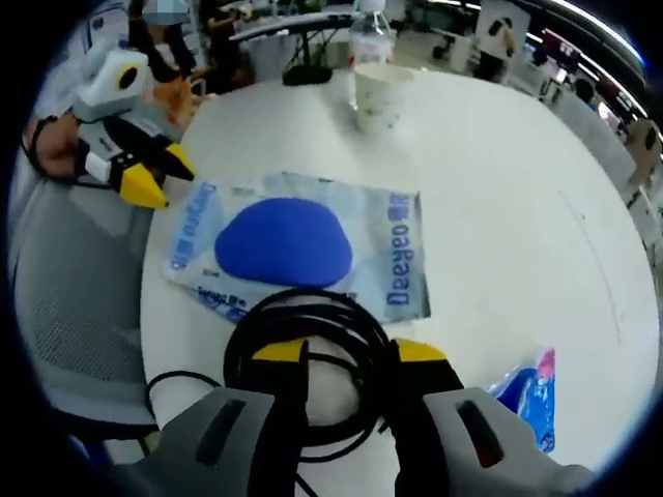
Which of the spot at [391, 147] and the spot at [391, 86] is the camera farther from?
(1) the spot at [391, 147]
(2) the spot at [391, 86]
1
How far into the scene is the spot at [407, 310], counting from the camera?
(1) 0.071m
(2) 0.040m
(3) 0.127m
3
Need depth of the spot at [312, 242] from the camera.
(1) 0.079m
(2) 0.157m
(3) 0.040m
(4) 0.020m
2
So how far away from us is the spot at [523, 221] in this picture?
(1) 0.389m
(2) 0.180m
2
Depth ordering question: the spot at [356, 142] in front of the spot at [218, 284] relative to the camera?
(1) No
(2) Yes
1
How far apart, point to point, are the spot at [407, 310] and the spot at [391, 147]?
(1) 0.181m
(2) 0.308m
1
